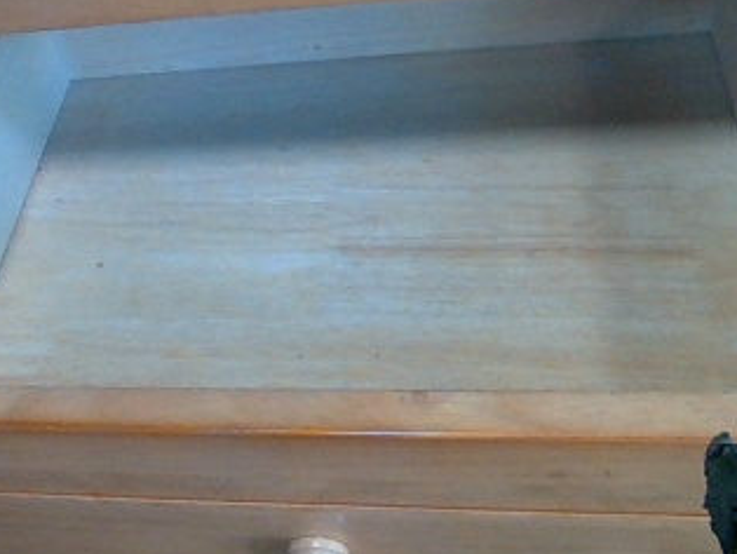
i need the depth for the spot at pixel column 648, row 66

Somewhere near 456 mm.

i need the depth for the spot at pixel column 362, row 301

Somewhere near 389 mm.

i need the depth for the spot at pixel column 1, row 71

Somewhere near 414 mm.

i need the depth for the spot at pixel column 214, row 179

Somewhere near 439 mm.

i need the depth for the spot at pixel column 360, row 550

Somewhere near 281 mm.

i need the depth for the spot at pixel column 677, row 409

Somewhere near 231 mm.

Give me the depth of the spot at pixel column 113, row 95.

Its depth is about 484 mm.

